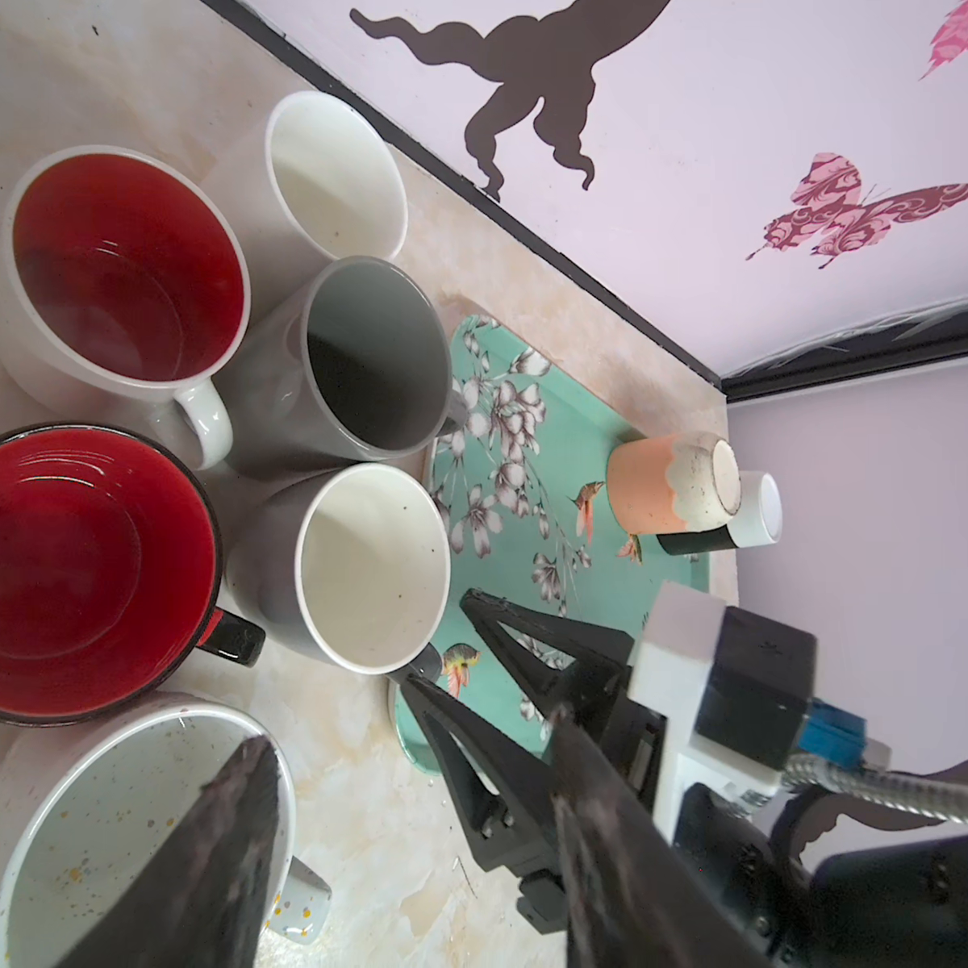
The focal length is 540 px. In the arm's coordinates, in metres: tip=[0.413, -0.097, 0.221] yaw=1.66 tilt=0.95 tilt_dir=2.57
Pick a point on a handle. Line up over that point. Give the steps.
Handle: at (199, 398)
Where the gripper would land: (188, 692)
Gap right in the picture: about 0.001 m
Gap up in the picture: about 0.101 m
Picture right, in the arm's axes = (cos(yaw), sin(yaw)) = (cos(1.66), sin(1.66)) = (-0.089, 0.996)
Picture up, in the arm's axes = (-sin(yaw), cos(yaw)) = (-0.996, -0.089)
Move = gap right * picture right + gap up * picture up = 0.001 * (-0.089, 0.996) + 0.101 * (-0.996, -0.089) = (-0.101, -0.008) m
New position = tip + move = (0.413, -0.097) + (-0.101, -0.008) = (0.312, -0.105) m
Length of the move = sqrt((-0.101)^2 + (-0.008)^2) = 0.101 m
Lined up already (within 0.02 m)? 0.101 >= 0.02, so no
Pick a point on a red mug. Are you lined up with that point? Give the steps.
Red mug: at (59, 556)
Where the gripper would land: (188, 692)
Gap right in the picture: about -0.030 m
Gap up in the picture: about 0.046 m
Picture right, in the arm's axes = (cos(yaw), sin(yaw)) = (cos(1.66), sin(1.66)) = (-0.089, 0.996)
Picture up, in the arm's axes = (-sin(yaw), cos(yaw)) = (-0.996, -0.089)
Move = gap right * picture right + gap up * picture up = -0.030 * (-0.089, 0.996) + 0.046 * (-0.996, -0.089) = (-0.043, -0.034) m
New position = tip + move = (0.413, -0.097) + (-0.043, -0.034) = (0.370, -0.131) m
Length of the move = sqrt((-0.043)^2 + (-0.034)^2) = 0.055 m
Lined up (within 0.02 m)? 0.055 >= 0.02, so no
